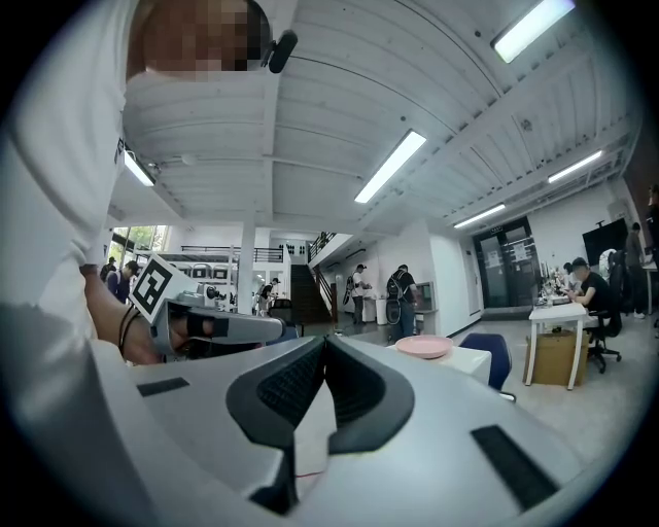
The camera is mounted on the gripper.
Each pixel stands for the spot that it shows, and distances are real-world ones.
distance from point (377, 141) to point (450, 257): 3.34 m.
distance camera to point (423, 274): 3.27 m.
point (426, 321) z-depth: 2.81 m.
